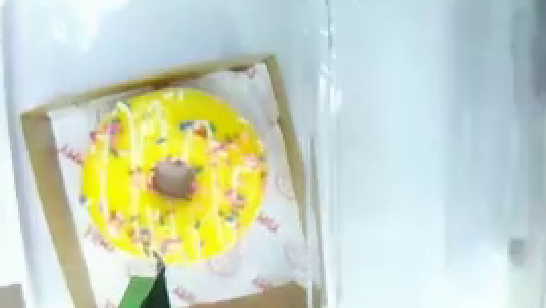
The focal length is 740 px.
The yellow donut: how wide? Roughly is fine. Around 9 centimetres.
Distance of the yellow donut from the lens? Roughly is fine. Around 35 centimetres.
